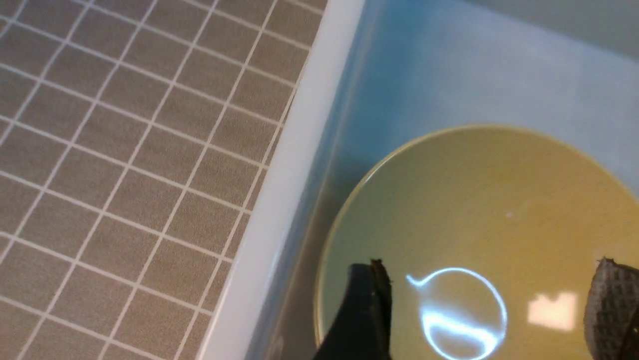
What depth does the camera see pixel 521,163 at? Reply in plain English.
The depth is 0.299 metres.
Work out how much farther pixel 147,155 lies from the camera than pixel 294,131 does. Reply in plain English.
0.137 metres, approximately.
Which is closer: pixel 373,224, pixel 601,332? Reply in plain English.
Pretty sure it's pixel 601,332.
